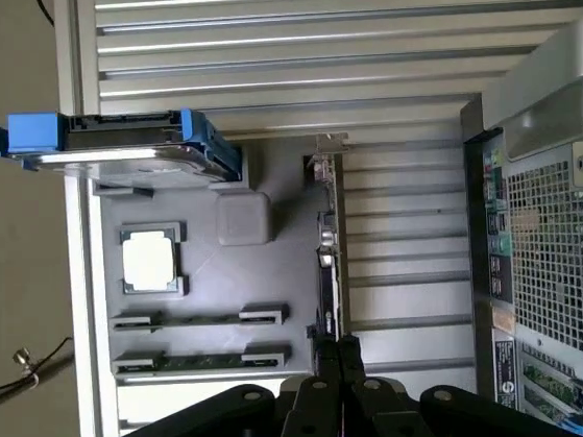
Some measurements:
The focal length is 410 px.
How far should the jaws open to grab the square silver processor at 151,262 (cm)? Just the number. 5
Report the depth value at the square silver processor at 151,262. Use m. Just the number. 0.35
